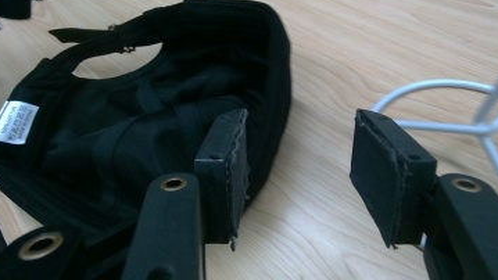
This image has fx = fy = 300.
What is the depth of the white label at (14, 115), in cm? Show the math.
Actual size ≈ 3.0 cm
Edge pixels: (5, 141), (20, 101)
Size in pixels = sqrt((20 - 5)^2 + (141 - 101)^2) = 43 px
Distance from the camera = focal length * actual size / size in pixels = 300 * 3.0 / 43 = 20.9 cm
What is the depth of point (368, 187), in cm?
8.9
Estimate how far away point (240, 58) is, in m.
0.228
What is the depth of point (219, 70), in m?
0.232
